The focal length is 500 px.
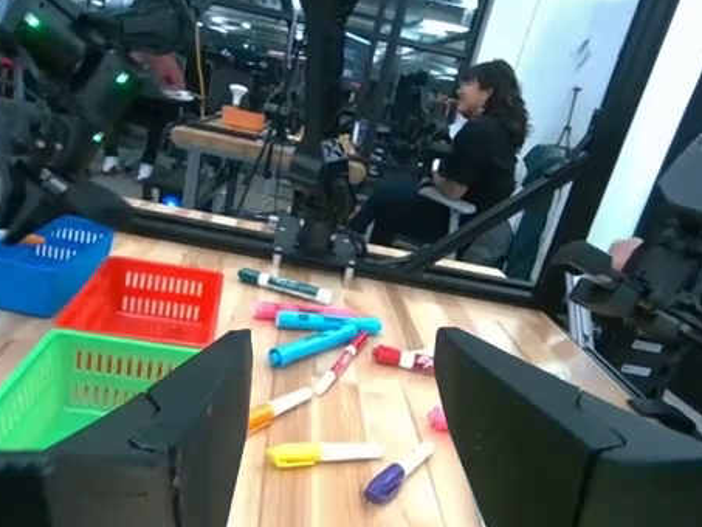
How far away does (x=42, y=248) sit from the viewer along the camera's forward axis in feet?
1.777

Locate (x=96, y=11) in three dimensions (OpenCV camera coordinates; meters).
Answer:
(-0.223, -0.221, 0.419)

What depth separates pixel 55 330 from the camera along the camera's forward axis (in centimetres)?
32.4

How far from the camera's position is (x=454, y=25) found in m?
3.766

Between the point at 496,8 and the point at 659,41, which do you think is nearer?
the point at 659,41

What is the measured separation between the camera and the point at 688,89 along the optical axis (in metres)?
3.010

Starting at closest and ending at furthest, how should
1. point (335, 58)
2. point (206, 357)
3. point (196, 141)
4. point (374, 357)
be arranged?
point (206, 357) → point (374, 357) → point (335, 58) → point (196, 141)

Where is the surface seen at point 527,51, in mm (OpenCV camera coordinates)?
(1271, -1535, 3772)

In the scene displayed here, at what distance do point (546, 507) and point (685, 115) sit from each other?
339.1 centimetres

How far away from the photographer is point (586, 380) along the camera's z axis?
0.594m

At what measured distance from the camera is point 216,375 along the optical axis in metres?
0.079

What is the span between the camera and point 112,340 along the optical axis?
0.332 metres

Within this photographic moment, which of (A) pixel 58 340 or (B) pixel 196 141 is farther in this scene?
(B) pixel 196 141

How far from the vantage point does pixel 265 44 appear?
3651 mm

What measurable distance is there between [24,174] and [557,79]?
402.3cm

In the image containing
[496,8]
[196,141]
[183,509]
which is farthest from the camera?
[496,8]

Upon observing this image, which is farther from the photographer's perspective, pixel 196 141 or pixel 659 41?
pixel 196 141

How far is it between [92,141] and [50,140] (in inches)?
1.55

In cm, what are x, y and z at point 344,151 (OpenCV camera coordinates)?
(-1.1, -16.3, 73.5)

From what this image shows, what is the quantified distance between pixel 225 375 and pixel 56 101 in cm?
45.3

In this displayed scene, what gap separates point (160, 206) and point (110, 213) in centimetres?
39.7

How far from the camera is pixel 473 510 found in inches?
13.84

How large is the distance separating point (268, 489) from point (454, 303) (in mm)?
466
